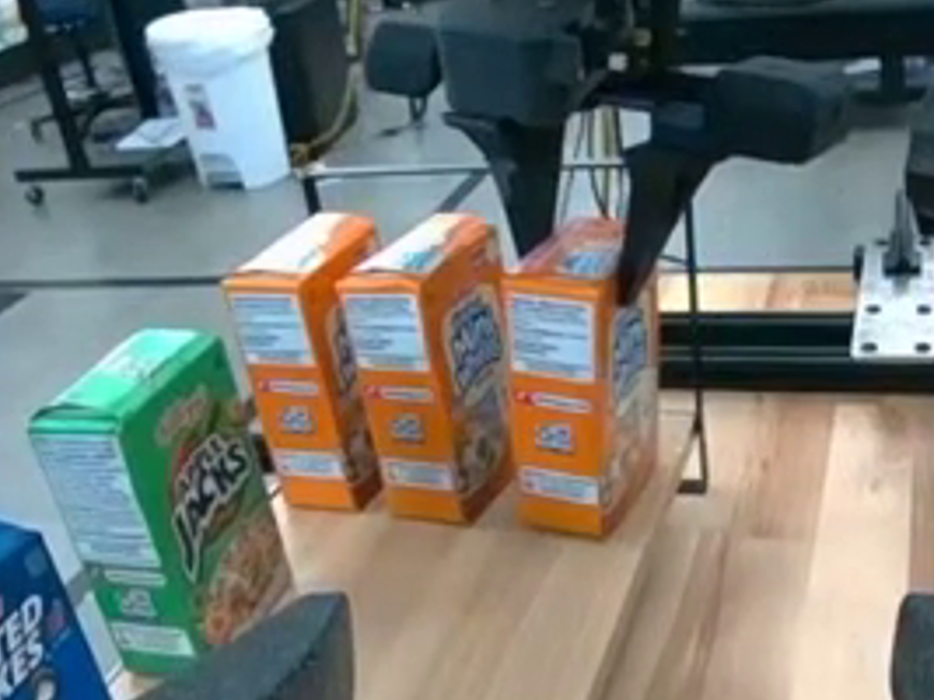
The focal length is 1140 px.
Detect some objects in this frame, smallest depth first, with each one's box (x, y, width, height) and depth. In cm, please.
green cereal box: [28, 329, 262, 347]; 41.2 cm
orange cereal box: [339, 214, 172, 308]; 47.4 cm
orange cereal box: [224, 214, 157, 297]; 50.5 cm
white trash bin: [147, 7, 143, 182]; 400.6 cm

